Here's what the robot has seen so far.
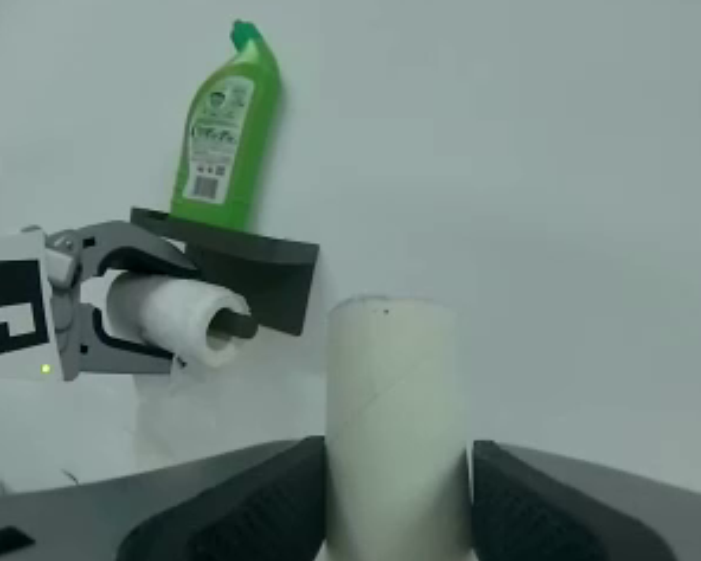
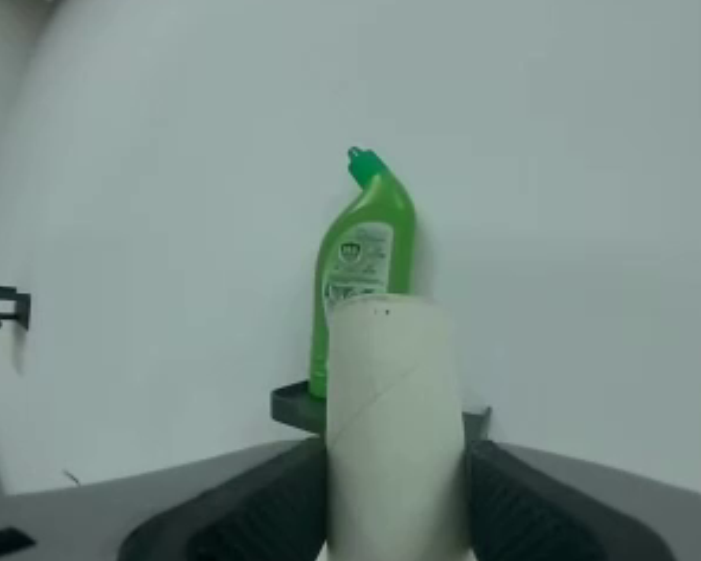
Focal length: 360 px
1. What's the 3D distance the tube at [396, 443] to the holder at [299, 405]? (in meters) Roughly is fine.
0.20 m
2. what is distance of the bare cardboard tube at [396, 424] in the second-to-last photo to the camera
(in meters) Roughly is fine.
0.10 m
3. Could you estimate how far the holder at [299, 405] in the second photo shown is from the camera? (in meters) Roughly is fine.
0.28 m
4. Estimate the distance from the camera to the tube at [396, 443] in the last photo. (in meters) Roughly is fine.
0.10 m
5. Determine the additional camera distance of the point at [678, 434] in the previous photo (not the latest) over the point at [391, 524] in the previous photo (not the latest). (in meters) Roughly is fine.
0.16 m
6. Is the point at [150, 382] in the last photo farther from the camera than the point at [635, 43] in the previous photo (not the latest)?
Yes
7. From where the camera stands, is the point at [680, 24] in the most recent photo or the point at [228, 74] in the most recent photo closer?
The point at [680, 24] in the most recent photo
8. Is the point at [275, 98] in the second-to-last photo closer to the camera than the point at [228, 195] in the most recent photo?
Yes
